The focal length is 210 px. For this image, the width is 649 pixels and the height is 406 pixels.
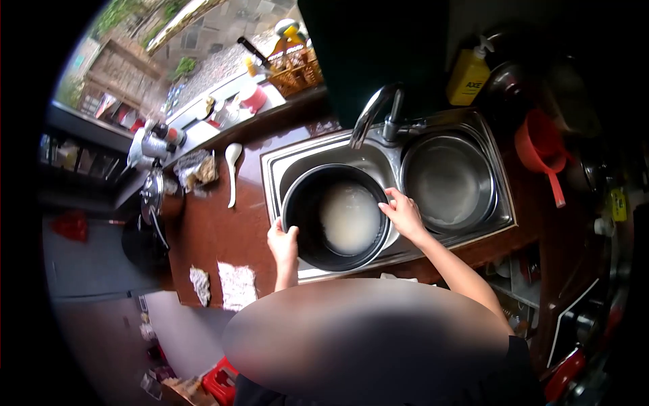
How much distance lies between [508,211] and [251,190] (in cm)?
86.1

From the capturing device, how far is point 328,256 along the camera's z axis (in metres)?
0.537

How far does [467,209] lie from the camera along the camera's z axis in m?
0.638

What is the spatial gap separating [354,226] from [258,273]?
356 mm

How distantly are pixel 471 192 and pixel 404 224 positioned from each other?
16.65 inches

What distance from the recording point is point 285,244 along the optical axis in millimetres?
387

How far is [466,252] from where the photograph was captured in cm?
54.1

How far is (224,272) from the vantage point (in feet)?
1.990

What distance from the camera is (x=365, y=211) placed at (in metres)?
0.520

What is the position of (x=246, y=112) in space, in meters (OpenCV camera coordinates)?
(-0.339, -0.301, 0.570)

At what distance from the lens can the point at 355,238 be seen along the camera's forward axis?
52.4 centimetres

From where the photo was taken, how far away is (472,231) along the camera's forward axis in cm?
55.8

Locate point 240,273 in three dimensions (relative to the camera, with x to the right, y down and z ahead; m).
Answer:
(-0.368, 0.228, 0.598)

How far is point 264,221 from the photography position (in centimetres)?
61.4

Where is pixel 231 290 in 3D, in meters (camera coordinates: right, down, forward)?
(-0.417, 0.298, 0.598)

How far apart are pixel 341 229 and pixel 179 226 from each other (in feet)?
2.329
